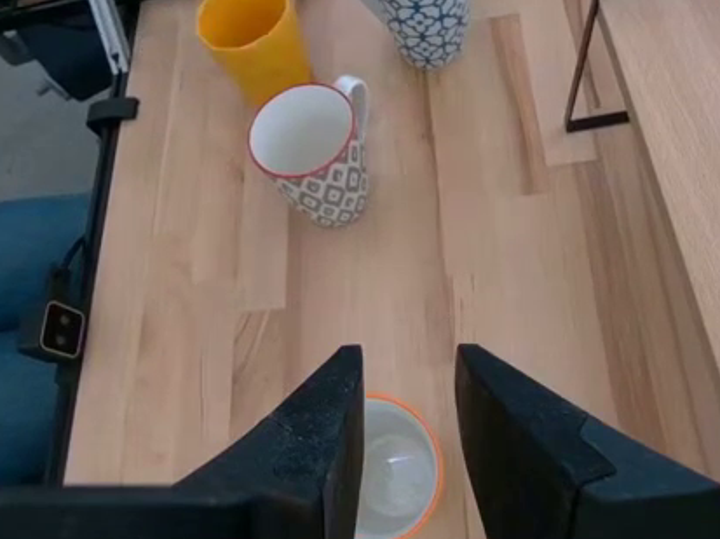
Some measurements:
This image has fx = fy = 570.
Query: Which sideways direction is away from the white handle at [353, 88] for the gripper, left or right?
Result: Right
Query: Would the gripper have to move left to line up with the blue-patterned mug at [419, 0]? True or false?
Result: False
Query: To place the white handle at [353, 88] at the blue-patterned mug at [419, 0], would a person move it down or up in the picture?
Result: Up
